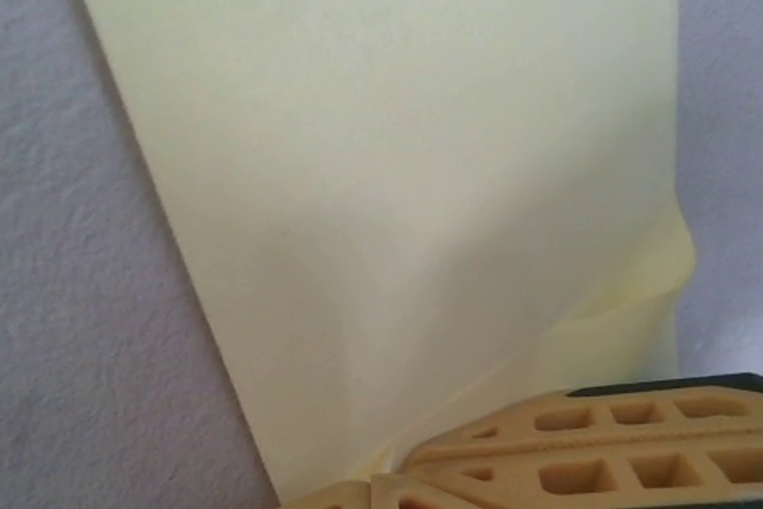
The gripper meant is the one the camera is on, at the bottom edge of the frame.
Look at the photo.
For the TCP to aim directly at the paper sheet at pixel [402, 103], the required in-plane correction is 0.5 cm to the right and 5.6 cm up.
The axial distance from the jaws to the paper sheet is 1.7 cm.
